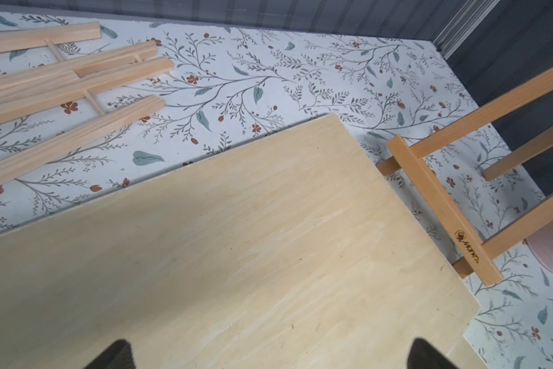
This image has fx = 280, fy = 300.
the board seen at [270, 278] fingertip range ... 191 millimeters
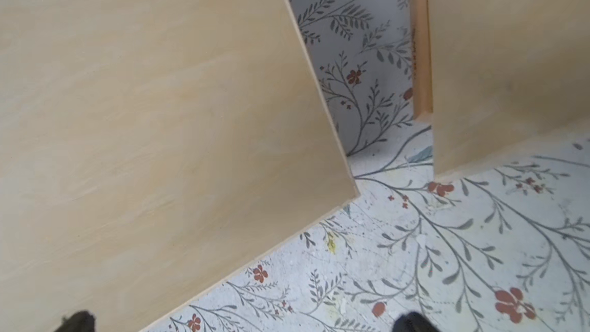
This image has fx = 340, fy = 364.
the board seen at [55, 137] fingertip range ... 110 millimeters
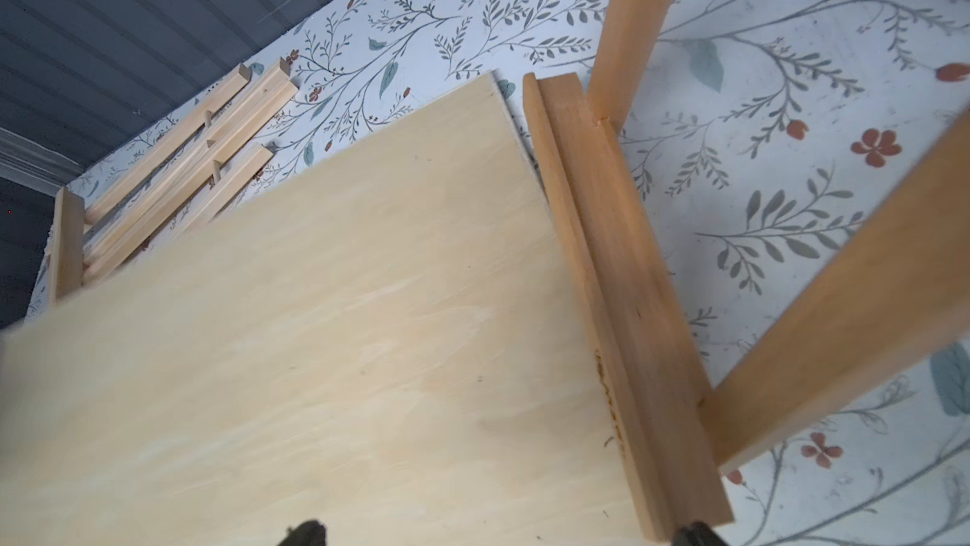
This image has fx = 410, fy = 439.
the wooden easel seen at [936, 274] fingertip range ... 89 millimeters
